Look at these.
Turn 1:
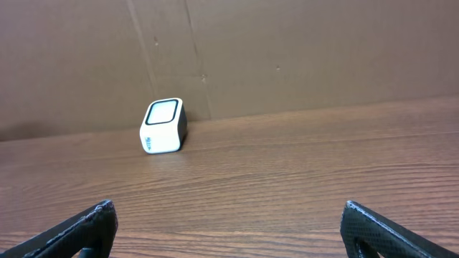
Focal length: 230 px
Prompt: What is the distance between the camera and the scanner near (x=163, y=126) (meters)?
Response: 0.518

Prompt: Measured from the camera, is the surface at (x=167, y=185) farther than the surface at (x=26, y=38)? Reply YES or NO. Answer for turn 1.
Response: NO

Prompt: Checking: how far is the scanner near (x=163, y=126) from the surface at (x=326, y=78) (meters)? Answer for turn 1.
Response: 0.407

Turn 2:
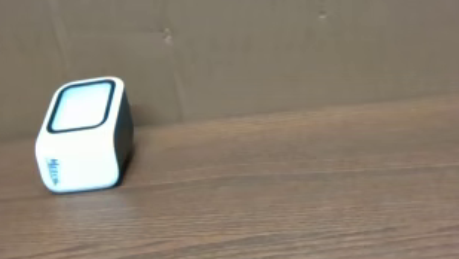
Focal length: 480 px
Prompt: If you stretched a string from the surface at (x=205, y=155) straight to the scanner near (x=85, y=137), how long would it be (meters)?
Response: 0.138

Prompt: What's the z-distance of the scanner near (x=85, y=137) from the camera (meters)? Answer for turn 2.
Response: 0.513

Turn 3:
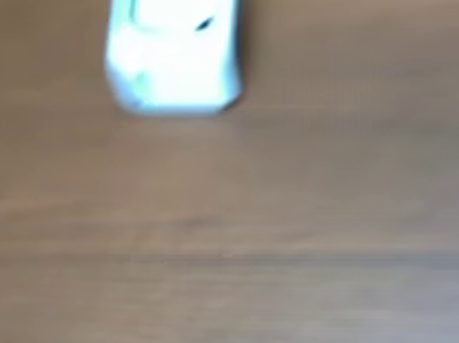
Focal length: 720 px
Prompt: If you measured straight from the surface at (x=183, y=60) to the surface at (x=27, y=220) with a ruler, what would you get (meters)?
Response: 0.172

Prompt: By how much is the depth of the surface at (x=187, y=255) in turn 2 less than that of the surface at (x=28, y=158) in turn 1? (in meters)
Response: 0.246

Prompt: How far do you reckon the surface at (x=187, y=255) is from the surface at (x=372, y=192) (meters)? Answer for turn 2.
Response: 0.176

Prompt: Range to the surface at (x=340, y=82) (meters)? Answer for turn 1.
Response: 0.572

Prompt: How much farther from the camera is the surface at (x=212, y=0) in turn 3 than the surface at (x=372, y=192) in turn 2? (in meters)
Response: 0.089

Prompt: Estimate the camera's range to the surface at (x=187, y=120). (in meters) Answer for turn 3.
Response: 0.566

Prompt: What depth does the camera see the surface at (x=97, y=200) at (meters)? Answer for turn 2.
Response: 0.509

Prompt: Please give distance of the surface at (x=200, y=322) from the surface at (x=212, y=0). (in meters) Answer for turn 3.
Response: 0.230

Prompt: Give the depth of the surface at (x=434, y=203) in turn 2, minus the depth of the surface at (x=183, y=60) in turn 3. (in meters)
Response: -0.112

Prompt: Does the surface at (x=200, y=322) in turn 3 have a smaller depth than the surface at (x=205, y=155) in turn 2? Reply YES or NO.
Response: YES

